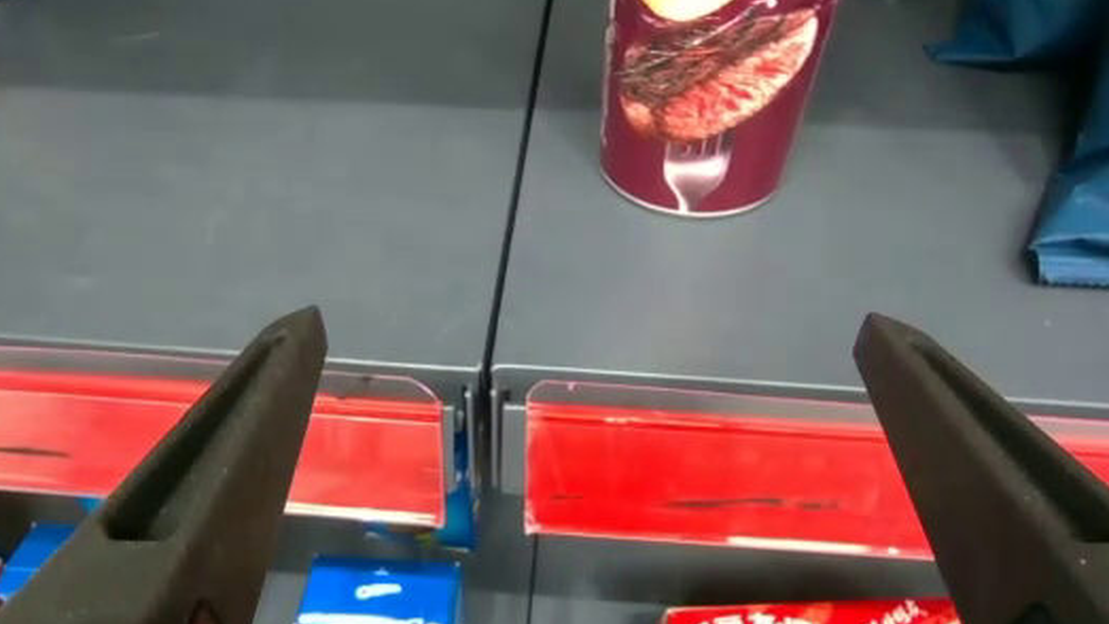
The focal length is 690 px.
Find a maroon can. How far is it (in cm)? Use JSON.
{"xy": [715, 35], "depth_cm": 20.2}
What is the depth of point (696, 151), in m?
0.230
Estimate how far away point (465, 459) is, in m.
0.216
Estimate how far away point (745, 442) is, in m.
0.195
